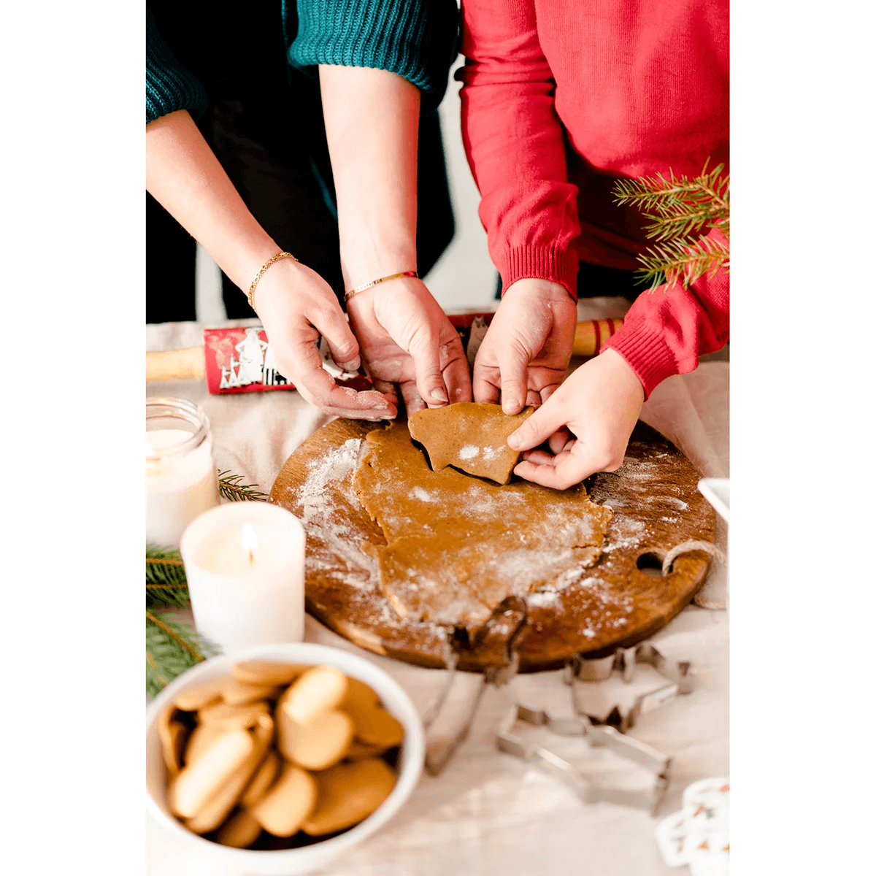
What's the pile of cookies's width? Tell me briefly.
About 14.0cm.
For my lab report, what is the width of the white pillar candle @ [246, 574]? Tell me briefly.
7.7cm, roughly.
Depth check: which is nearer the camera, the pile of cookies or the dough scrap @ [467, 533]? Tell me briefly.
The pile of cookies is the nearer one.
